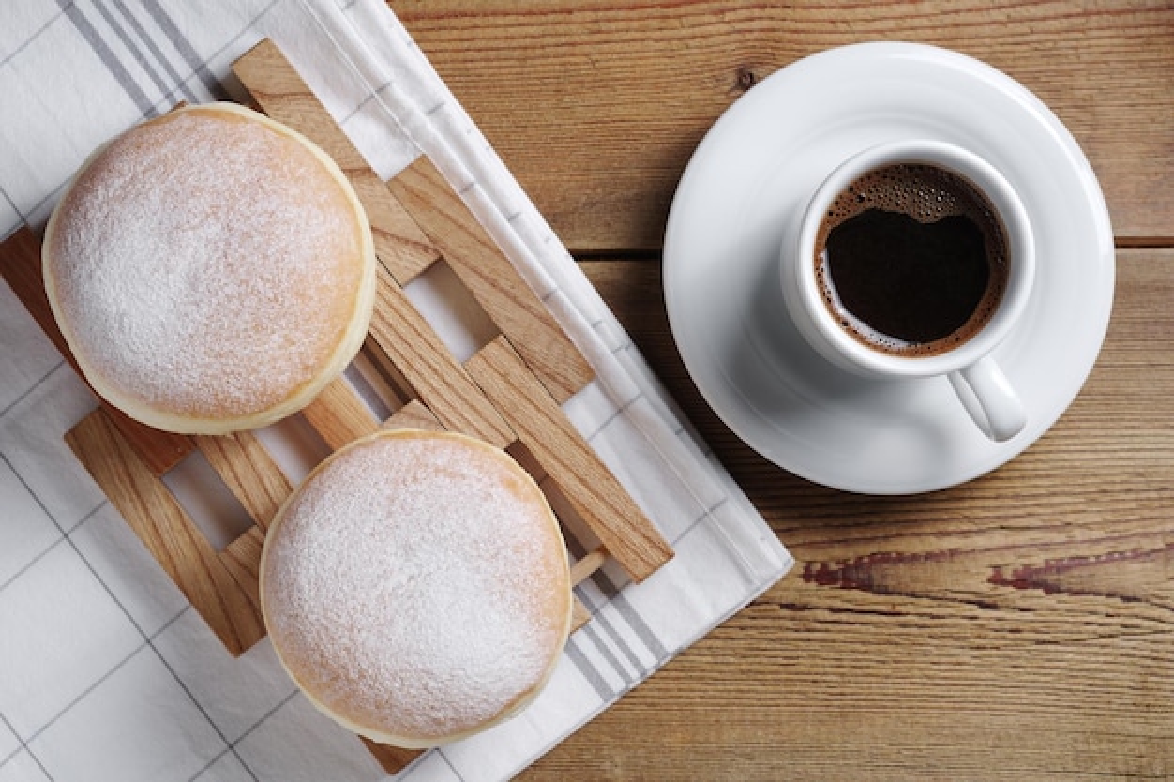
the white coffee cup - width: 6.5 centimetres
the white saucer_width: 12.6 centimetres
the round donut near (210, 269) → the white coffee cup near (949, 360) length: 19.5 centimetres
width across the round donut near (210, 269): 8.7 centimetres
